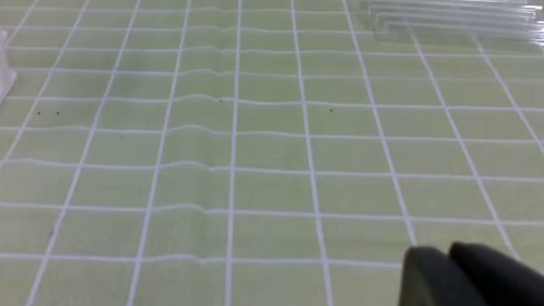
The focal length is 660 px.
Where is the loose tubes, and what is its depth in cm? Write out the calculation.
Position in the image: (450, 3)
Edge pixels: (359, 10), (540, 16)
Span in the image = √((540 − 359)² + (16 − 10)²) = 181 px
Actual span ≈ 15.3 cm
Depth = focal length × actual span / span in the image = 660 × 15.3 / 181 = 55.8 cm
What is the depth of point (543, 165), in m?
0.393
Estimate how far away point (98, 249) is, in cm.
33.5
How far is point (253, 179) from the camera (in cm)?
38.3
